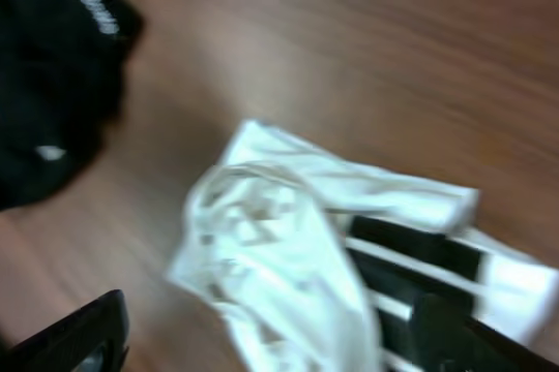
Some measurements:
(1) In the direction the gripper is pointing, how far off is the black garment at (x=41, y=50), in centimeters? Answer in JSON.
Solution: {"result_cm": 30.9}
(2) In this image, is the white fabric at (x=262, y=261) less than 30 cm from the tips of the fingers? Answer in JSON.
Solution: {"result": true}
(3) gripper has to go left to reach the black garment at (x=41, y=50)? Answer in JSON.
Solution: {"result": true}
